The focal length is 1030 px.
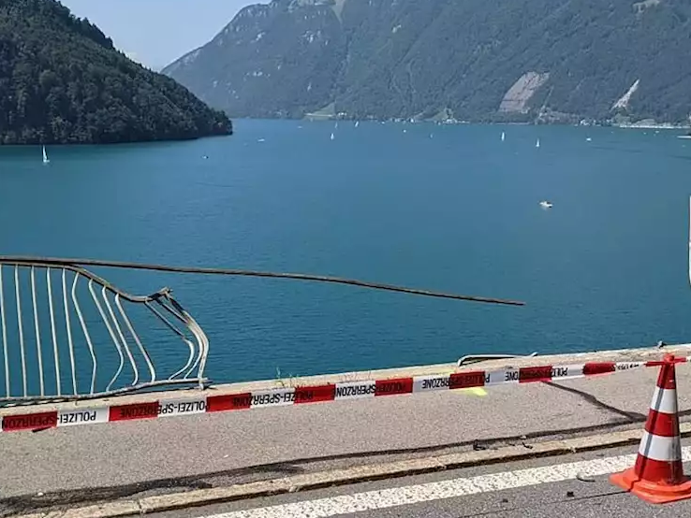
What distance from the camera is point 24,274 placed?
1158 inches

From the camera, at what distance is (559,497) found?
19.4 feet

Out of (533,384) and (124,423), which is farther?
(533,384)

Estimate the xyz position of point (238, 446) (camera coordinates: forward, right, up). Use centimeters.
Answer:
(666, -69, -121)

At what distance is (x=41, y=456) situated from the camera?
6420 millimetres

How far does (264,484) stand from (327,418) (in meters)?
1.44

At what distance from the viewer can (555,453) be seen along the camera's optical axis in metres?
6.73

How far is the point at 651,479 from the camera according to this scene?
6065mm

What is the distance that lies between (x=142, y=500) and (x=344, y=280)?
4.44 meters

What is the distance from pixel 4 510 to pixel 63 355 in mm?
21883

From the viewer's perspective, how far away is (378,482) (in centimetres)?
614

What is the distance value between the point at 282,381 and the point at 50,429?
6.63 ft

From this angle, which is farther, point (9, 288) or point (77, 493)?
point (9, 288)

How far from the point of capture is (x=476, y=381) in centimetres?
833

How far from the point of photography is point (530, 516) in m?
5.60

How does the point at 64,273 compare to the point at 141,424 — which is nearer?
the point at 141,424

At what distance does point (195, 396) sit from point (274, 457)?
1.31 meters

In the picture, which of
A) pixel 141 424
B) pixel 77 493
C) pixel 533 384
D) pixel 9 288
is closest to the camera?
pixel 77 493

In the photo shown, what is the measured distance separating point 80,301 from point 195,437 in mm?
25814

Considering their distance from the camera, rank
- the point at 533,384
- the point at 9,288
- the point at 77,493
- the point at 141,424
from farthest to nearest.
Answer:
the point at 9,288 > the point at 533,384 > the point at 141,424 > the point at 77,493

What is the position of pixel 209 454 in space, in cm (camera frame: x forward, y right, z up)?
(648, -86, -123)

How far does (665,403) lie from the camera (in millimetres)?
6139

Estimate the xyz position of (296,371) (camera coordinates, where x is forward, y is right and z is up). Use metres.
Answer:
(27.79, -1.32, -3.05)
